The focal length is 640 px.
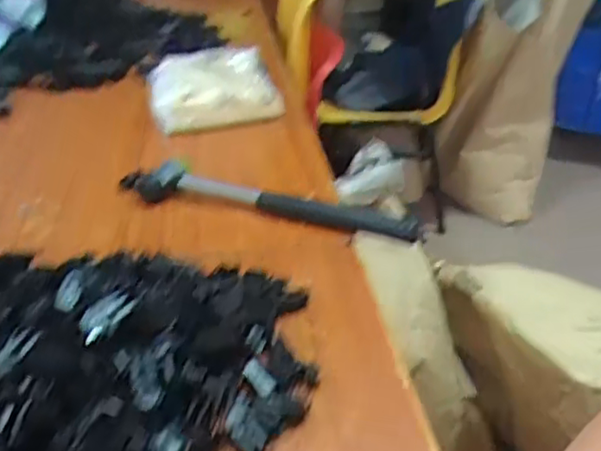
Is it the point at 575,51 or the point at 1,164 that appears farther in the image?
the point at 575,51

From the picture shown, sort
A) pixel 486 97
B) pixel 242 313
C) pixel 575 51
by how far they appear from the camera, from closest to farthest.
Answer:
1. pixel 242 313
2. pixel 486 97
3. pixel 575 51

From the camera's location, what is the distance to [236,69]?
2.259 feet

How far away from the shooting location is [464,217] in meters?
1.732

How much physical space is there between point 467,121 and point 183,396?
58.53 inches

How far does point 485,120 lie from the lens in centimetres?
168.8

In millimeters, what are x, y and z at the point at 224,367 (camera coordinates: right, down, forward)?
(-42, 78, 353)

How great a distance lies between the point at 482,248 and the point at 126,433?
1.597m

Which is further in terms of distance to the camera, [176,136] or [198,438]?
[176,136]

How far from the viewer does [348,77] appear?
5.027 feet

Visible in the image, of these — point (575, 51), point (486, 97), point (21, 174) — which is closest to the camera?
point (21, 174)

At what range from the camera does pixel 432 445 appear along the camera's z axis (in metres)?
0.321

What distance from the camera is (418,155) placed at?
5.436 feet

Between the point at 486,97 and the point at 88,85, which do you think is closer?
the point at 88,85

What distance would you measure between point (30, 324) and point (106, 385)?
56mm

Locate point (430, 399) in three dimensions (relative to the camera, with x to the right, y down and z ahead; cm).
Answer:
(17.1, 22.9, 84.4)

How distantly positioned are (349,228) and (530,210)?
4.591 ft

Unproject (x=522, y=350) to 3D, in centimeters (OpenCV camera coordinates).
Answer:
(27.6, 15.5, 79.9)

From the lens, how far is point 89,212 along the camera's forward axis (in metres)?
0.539

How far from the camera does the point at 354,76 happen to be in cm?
156.0

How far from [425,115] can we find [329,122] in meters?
0.233

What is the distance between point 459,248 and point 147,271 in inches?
56.66

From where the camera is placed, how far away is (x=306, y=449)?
318 mm
